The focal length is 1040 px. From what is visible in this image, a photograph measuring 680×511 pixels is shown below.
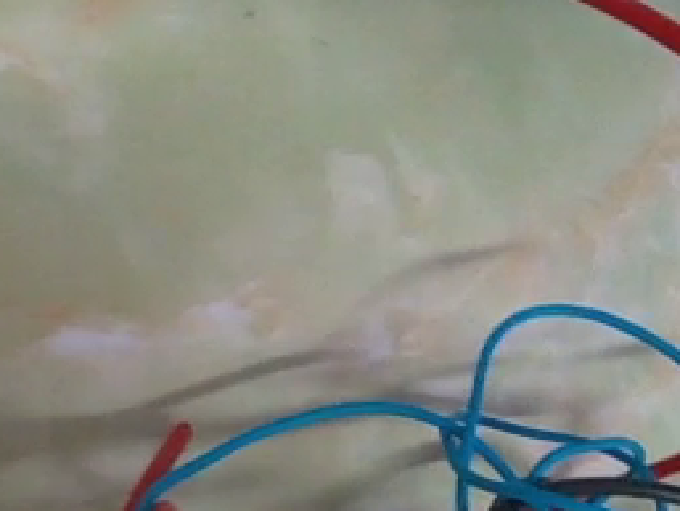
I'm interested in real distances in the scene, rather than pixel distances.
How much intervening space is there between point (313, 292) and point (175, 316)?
0.088 ft

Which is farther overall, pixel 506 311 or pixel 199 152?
pixel 506 311

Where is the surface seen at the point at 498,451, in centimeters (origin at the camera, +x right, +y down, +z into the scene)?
(2.9, 3.6, 19.6)

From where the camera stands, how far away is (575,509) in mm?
183

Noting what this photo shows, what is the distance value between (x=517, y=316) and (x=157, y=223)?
7.5cm

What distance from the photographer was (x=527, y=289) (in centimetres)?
20.8

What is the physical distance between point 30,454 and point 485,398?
88 millimetres

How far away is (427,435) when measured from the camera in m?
0.187

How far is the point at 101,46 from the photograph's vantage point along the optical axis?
0.163 m

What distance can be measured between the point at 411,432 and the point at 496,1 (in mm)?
88

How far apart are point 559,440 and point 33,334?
104 mm

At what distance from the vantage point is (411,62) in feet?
0.660

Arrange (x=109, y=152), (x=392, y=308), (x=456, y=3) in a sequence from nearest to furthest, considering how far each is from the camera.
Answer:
(x=109, y=152) < (x=392, y=308) < (x=456, y=3)

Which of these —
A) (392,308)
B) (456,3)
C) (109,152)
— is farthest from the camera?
(456,3)

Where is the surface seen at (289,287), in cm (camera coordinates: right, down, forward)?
(-0.9, 0.5, 17.6)

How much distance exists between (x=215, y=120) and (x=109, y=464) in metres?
0.059

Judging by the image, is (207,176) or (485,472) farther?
(485,472)

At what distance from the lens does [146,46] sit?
0.168 meters

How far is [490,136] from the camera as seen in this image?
0.210 m

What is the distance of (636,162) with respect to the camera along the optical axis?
0.765 feet

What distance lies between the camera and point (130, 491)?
152mm

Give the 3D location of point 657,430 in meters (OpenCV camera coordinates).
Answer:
(0.063, 0.036, 0.223)

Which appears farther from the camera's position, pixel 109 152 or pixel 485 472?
pixel 485 472
